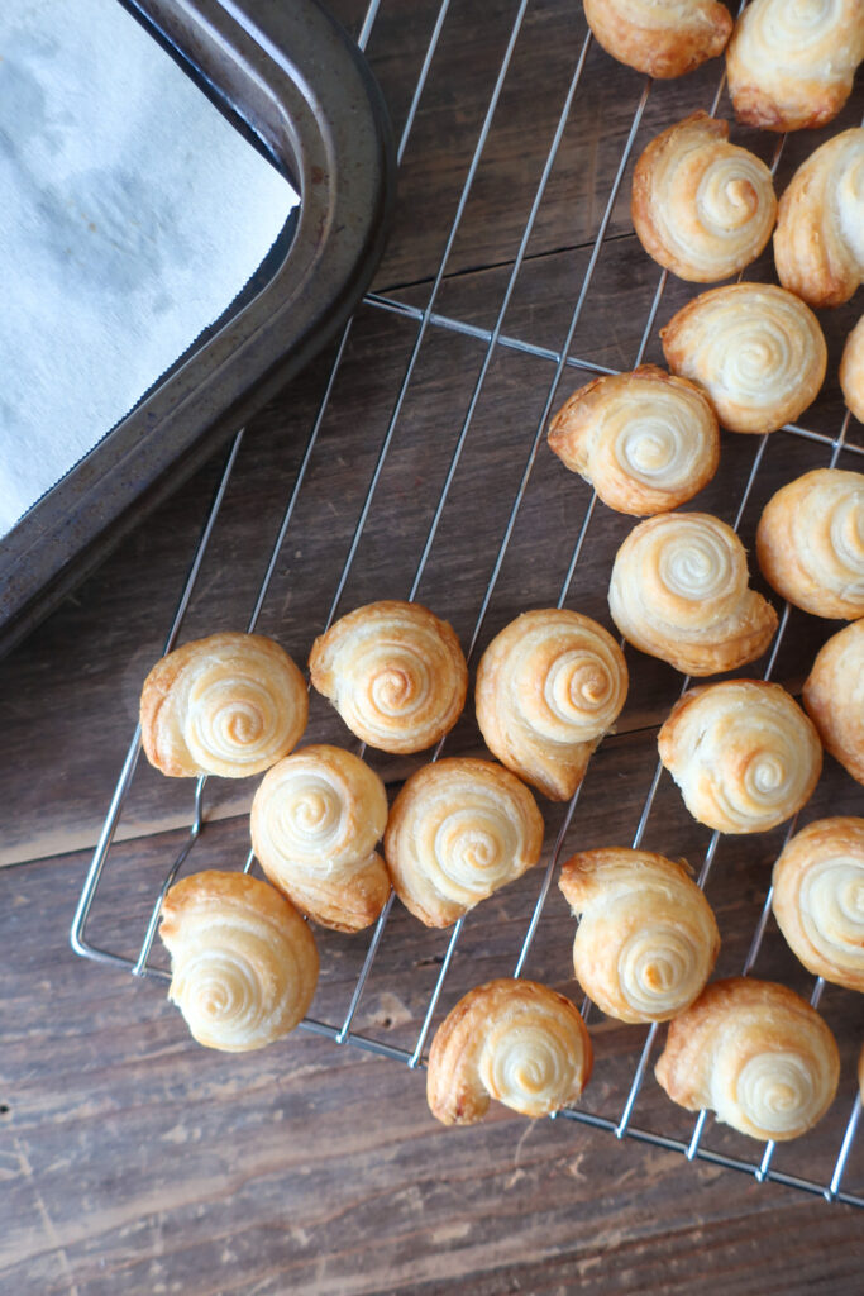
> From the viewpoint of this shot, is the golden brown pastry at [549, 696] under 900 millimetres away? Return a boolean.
true
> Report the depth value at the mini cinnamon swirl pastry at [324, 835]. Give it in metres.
about 0.381 metres
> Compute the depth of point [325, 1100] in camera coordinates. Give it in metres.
about 0.422 metres
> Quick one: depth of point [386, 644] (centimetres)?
about 38.4 centimetres
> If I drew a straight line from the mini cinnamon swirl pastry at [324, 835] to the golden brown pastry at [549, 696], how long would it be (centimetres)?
about 7.2 centimetres
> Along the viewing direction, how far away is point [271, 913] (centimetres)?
about 39.1 centimetres
